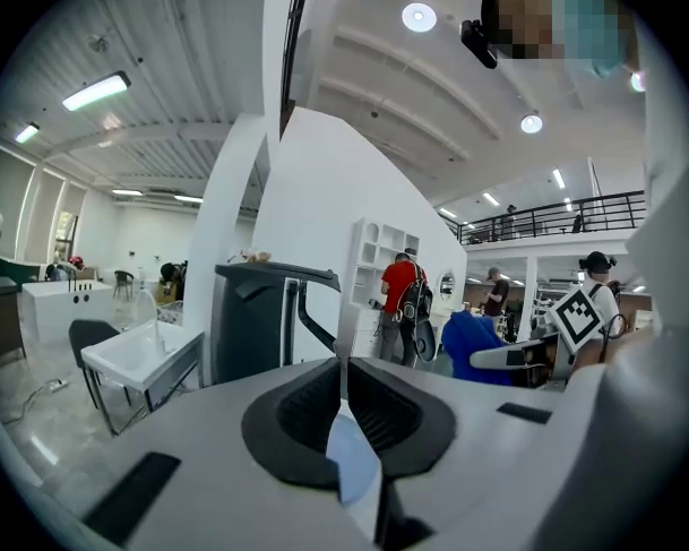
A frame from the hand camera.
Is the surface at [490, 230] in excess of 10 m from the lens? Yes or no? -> No
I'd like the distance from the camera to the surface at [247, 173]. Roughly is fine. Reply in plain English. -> That's 1.2 m.
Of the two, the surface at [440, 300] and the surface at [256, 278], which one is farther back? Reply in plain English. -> The surface at [440, 300], I'd say.
